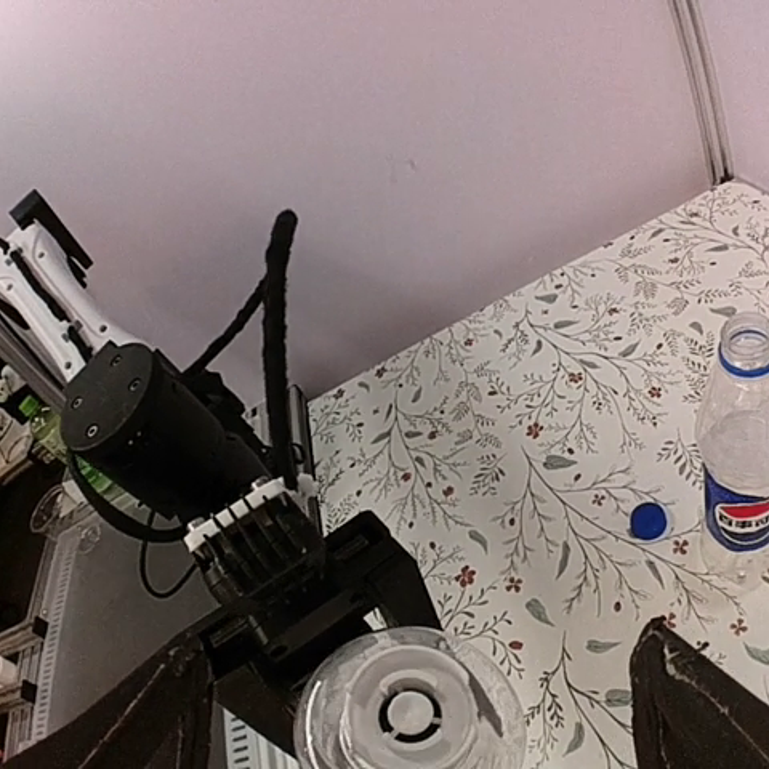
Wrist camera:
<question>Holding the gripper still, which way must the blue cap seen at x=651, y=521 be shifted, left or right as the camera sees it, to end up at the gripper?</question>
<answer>Left.</answer>
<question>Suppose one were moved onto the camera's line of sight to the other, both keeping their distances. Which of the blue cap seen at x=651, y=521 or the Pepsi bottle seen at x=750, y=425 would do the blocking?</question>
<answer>The Pepsi bottle.</answer>
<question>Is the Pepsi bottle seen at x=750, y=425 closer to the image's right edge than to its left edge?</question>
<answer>Yes.</answer>
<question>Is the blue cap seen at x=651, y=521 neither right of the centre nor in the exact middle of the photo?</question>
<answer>No.</answer>
